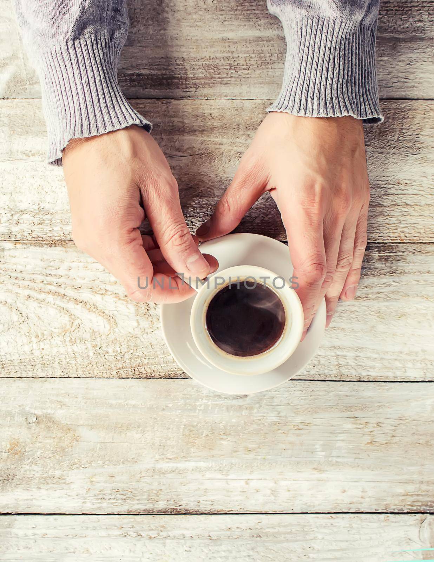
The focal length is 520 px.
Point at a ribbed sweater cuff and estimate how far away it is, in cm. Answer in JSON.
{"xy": [83, 92], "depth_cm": 39.5}
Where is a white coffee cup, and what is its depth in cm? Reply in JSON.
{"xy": [260, 358], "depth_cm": 41.1}
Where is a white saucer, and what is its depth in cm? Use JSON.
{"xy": [184, 337], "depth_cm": 43.6}
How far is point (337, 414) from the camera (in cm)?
48.2
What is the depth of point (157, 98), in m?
0.464
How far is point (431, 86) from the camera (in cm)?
46.8
